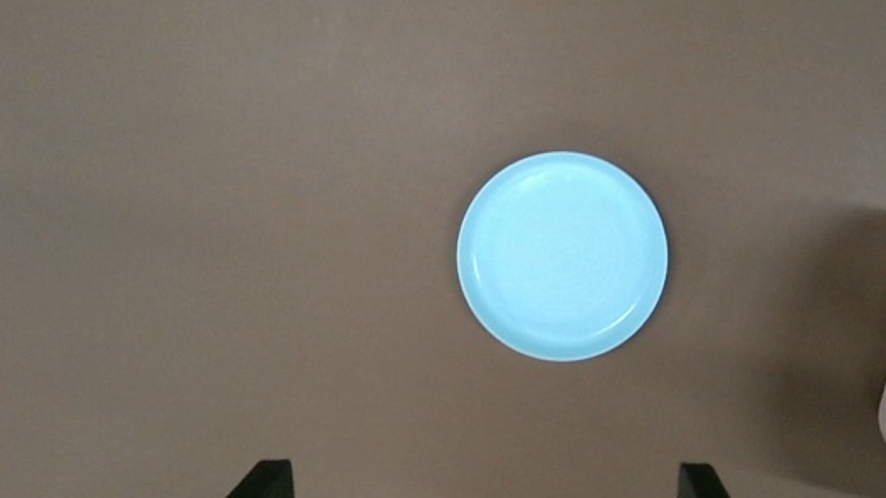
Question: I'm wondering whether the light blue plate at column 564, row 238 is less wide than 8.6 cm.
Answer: No

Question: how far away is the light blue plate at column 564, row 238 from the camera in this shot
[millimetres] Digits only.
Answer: 587

